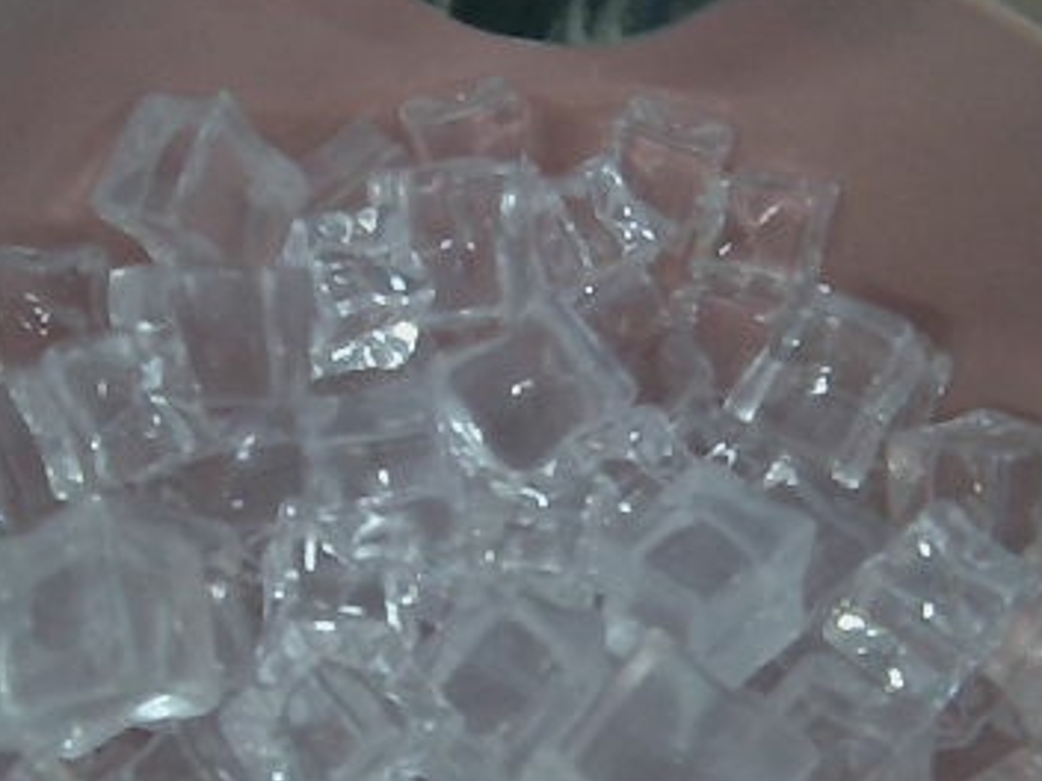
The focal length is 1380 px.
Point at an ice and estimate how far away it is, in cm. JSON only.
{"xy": [196, 181], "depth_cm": 20.7}
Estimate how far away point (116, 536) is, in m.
0.164
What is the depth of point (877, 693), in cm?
18.2
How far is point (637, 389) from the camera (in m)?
0.209
